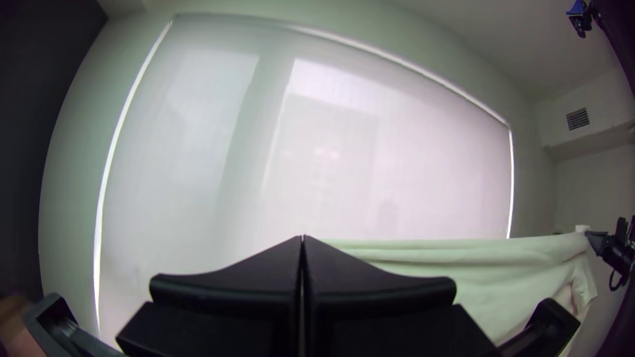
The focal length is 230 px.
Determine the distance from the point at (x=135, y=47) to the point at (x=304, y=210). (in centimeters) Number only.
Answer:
107
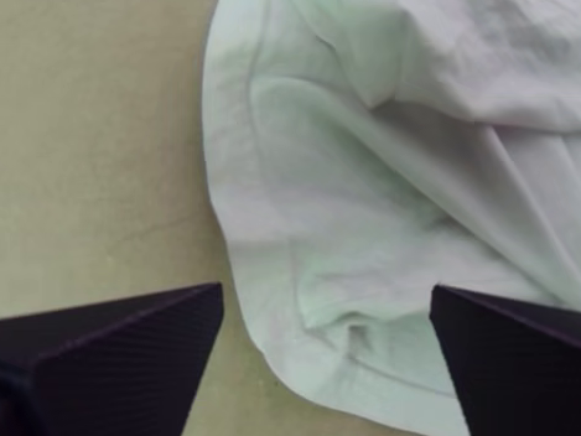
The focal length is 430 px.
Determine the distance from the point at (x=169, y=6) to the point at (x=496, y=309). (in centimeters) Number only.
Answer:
16
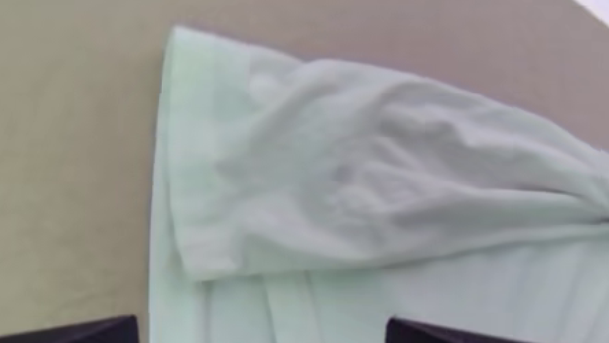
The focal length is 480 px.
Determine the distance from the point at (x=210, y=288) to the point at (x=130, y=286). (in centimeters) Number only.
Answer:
3
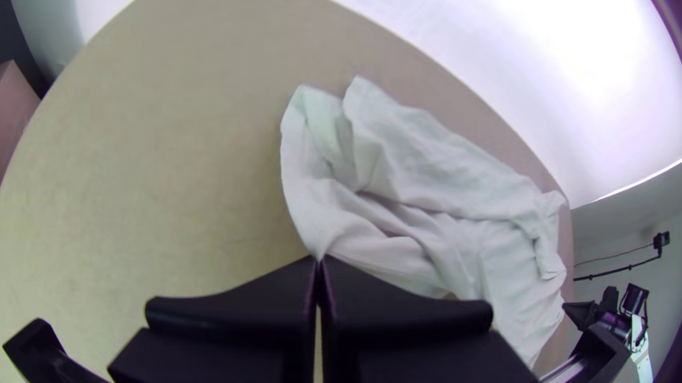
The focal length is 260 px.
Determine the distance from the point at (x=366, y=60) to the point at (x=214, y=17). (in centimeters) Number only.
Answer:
20
